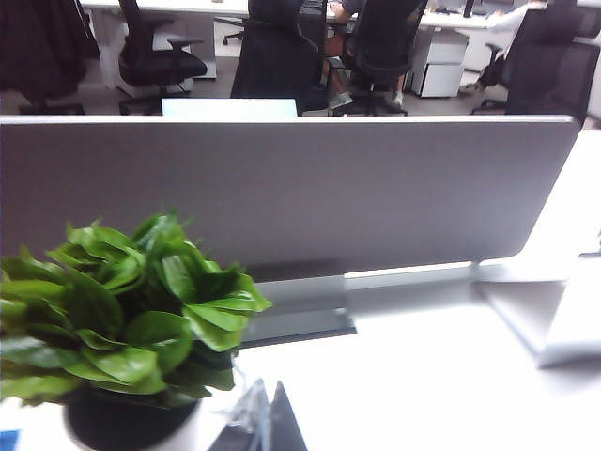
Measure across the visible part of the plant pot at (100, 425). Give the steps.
True size: about 12.2 cm
Opposite edges: (65, 422), (179, 428)
Apparent size = sqrt((179 - 65)^2 + (428 - 422)^2) = 114 px
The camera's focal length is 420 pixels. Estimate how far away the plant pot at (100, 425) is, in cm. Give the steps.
Distance from the camera = focal length * true size / apparent size = 420 * 12.2 / 114 = 44.9 cm
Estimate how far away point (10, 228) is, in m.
0.623
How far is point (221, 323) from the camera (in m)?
0.378
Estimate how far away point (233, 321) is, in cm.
38.3
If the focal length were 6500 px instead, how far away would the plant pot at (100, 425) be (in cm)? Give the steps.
Distance from the camera = focal length * true size / apparent size = 6500 * 12.2 / 114 = 695.6 cm
